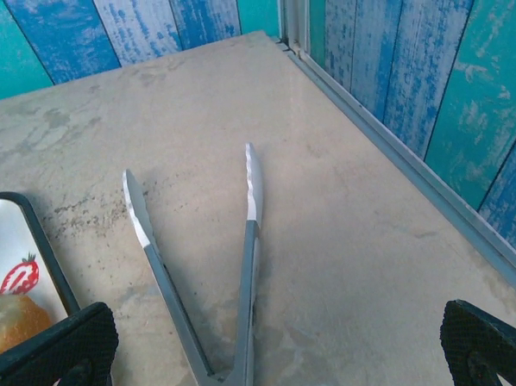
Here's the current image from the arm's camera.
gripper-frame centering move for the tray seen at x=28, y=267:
Left: 19.9 centimetres / down: 9.5 centimetres
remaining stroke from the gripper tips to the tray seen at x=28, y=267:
14.1 centimetres
